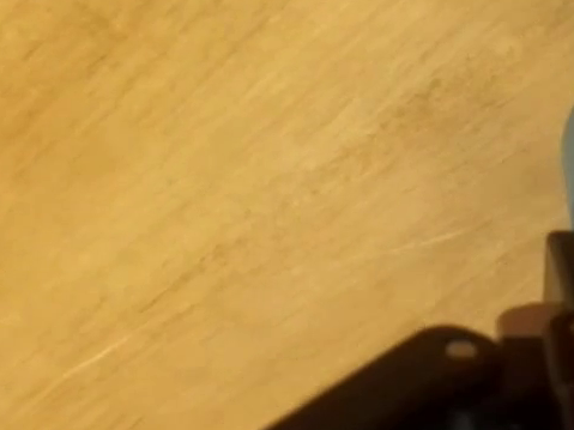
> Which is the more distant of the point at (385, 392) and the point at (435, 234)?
point at (435, 234)
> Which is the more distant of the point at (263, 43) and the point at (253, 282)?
point at (253, 282)
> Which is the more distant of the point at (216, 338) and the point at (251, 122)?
point at (216, 338)
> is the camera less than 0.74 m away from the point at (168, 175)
yes
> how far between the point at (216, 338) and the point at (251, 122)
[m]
0.099
